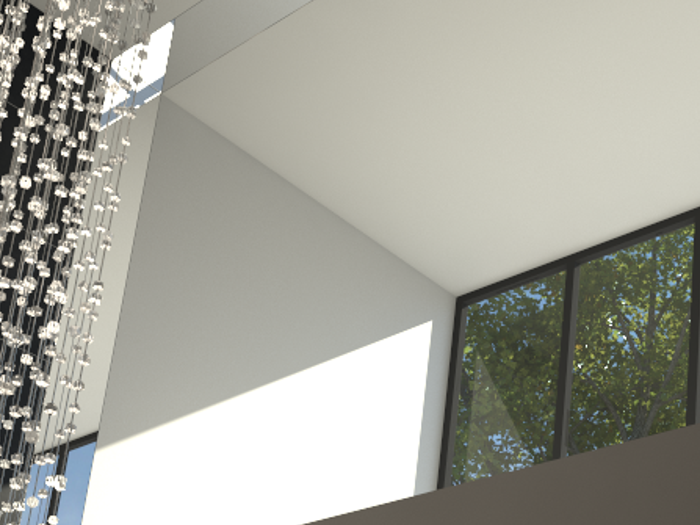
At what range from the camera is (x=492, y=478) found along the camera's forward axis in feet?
14.6

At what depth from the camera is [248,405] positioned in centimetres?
717

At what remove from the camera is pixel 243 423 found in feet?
23.3

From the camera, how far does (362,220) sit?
320 inches

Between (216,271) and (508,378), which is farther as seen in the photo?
(508,378)

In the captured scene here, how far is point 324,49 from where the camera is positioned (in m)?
6.96

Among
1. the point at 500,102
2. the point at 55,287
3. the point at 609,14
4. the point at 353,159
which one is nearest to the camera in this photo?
the point at 55,287

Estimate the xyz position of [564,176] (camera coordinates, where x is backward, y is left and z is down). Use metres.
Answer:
(-7.52, -1.15, -0.45)

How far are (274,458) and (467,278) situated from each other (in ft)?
6.44

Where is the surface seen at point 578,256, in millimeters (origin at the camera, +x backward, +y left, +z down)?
(-8079, -1332, -41)

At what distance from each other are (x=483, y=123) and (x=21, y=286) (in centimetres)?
334

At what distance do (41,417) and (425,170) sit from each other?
2.56m

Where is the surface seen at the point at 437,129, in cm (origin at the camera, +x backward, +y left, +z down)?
(-734, -46, -66)

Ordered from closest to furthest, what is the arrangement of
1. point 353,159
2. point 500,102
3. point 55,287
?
point 55,287
point 500,102
point 353,159

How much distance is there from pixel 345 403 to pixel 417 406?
2.01 feet

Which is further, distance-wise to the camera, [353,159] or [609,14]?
[353,159]

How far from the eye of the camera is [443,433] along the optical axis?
26.9 feet

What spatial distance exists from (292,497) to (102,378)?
124 cm

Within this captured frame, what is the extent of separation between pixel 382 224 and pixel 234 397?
5.17 feet

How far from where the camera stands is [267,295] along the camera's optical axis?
24.7ft

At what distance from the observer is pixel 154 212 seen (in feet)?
23.4

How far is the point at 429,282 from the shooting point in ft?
28.1

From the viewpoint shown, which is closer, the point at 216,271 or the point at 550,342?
the point at 216,271
